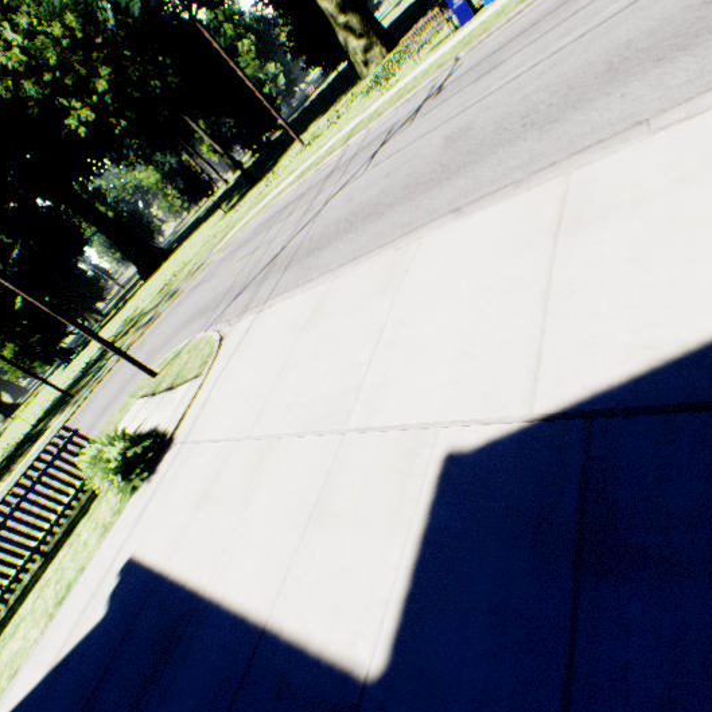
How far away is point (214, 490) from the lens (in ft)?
19.4

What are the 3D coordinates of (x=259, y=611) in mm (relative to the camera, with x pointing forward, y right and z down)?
(3847, -850, 2257)

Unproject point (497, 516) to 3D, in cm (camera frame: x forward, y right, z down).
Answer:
(284, 94, 107)

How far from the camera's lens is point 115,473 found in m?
8.02

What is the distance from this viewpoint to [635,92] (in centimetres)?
484

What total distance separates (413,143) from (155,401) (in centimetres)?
886

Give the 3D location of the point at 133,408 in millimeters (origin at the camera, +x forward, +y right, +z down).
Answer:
(12150, -6110, 1444)

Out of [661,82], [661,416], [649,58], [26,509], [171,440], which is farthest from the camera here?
[26,509]

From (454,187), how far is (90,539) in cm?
891

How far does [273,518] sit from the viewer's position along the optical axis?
15.0 feet

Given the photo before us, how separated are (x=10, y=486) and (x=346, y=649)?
876 inches

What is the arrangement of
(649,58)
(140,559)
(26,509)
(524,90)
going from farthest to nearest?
(26,509), (524,90), (140,559), (649,58)

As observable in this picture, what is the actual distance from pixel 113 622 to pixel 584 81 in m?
9.54

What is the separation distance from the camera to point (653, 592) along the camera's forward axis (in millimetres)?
2030

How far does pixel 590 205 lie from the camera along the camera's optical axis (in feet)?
13.4

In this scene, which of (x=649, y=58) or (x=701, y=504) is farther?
(x=649, y=58)

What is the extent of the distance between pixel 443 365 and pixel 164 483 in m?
5.50

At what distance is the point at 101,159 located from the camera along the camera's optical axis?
48.4m

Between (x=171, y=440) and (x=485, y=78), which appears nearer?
(x=171, y=440)

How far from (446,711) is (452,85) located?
12581mm

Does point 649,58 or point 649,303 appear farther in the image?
point 649,58

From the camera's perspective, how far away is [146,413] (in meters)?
10.8

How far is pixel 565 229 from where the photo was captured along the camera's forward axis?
4102mm
